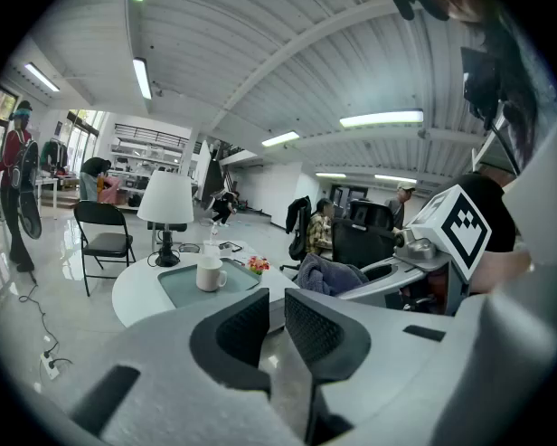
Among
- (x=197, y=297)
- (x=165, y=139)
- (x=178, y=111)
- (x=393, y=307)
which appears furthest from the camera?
(x=165, y=139)

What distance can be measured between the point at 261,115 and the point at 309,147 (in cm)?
168.1

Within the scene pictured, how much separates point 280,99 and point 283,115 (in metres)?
0.49

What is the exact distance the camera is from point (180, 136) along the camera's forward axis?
10.156 feet

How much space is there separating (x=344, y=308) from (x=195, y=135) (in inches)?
176.66

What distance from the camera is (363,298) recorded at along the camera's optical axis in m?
0.10

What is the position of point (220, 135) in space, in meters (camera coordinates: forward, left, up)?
(3.432, 1.710, 2.585)

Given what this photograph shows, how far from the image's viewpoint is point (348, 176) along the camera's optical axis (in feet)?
14.41

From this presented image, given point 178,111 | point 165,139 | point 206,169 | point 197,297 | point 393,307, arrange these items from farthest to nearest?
point 206,169 > point 165,139 > point 178,111 > point 197,297 > point 393,307

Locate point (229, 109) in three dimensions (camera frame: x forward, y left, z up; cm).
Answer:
(232.4, 104.6, 241.4)

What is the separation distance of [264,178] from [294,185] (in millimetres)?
1459

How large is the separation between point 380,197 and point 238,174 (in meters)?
5.81

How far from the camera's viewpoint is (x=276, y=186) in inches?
207.23

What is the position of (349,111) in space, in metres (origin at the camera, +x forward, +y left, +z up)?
(1.778, -1.203, 1.883)

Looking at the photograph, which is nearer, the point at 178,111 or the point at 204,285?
the point at 204,285

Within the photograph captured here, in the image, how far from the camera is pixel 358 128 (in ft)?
7.12

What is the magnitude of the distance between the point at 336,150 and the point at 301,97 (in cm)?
200.2

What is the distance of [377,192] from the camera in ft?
14.05

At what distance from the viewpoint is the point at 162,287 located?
1.040ft

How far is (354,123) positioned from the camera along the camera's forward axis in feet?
5.30

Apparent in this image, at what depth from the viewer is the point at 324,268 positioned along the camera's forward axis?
14.4 cm

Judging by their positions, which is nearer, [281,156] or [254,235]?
[254,235]

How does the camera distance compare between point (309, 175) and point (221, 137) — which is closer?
point (221, 137)
